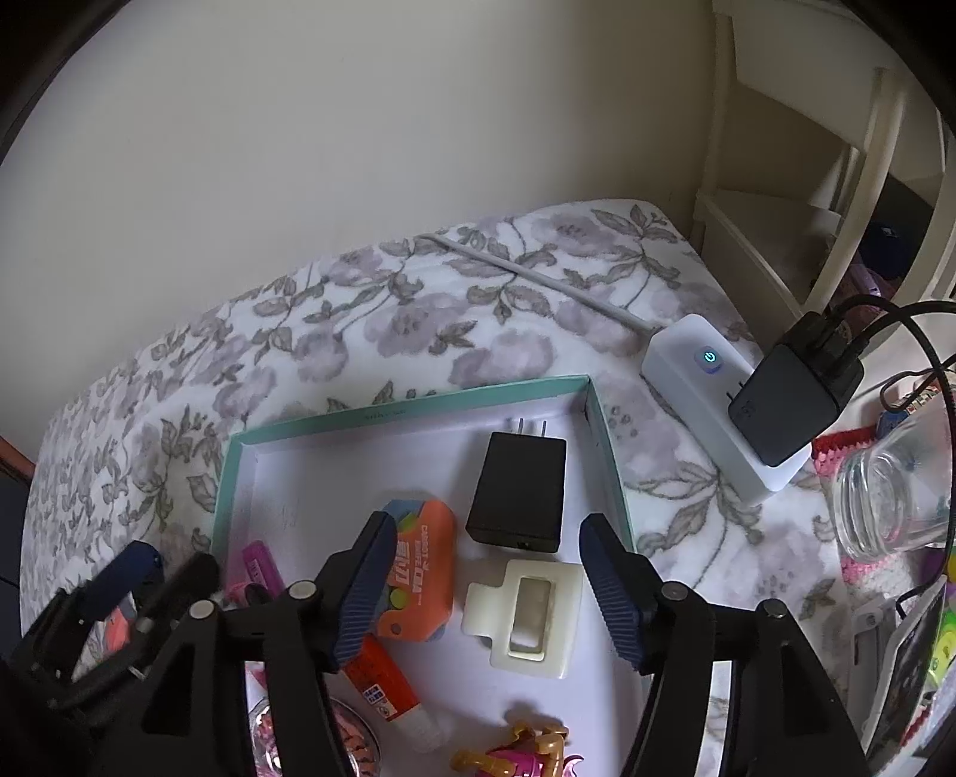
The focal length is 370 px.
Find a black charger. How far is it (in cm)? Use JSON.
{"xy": [517, 491], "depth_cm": 16.2}
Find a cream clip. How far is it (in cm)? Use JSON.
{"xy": [527, 615], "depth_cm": 13.8}
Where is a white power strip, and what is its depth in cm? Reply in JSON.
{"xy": [710, 406], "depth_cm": 16.8}
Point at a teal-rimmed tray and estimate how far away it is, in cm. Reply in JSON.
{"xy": [609, 455], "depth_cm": 16.5}
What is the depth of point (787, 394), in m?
0.113
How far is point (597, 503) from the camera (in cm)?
17.8
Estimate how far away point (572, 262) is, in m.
0.271
